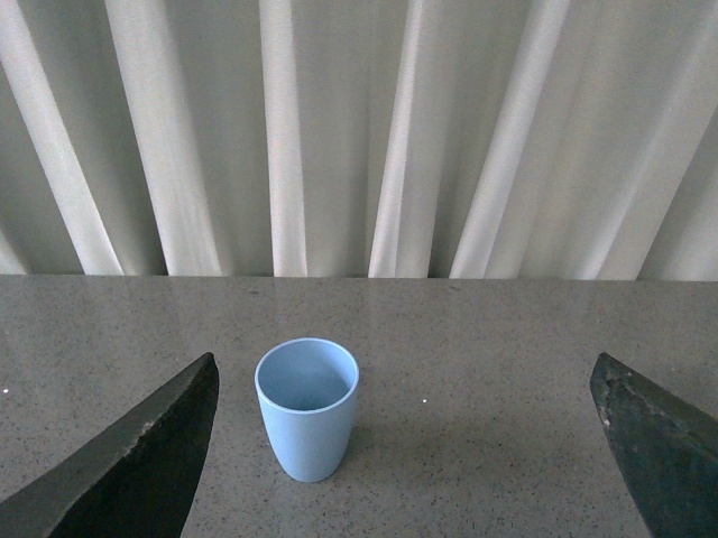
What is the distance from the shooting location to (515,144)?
509mm

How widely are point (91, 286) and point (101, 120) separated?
0.746ft

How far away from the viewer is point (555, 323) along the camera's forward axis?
0.56 meters

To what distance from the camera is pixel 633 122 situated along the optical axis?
52.8 cm

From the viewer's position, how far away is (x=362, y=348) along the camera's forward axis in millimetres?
514

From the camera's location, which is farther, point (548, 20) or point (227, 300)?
point (227, 300)

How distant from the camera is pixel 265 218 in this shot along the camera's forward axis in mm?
616

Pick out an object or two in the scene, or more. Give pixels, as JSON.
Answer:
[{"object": "blue cup", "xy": [306, 405]}]

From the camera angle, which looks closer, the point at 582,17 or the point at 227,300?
the point at 582,17

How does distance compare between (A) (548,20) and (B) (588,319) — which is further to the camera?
(B) (588,319)

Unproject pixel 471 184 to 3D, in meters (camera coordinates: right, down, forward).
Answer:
(0.146, -0.117, 0.574)

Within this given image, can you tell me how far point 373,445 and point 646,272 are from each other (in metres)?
0.52

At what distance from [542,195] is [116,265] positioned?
0.58m

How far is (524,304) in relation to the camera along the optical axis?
595 mm

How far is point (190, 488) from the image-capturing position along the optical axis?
87mm

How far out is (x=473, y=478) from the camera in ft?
1.23

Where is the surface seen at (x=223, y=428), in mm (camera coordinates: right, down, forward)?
(-124, 142, 412)

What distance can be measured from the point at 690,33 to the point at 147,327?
688 mm
